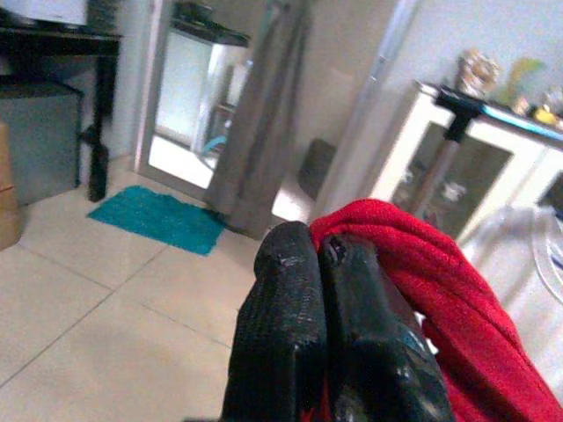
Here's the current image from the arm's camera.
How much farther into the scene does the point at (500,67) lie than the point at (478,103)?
about 75.2 cm
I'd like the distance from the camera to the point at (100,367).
about 89.4 cm
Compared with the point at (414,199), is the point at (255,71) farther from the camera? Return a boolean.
true
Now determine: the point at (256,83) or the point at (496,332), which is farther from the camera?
the point at (256,83)
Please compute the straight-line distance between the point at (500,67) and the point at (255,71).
about 80.5 cm
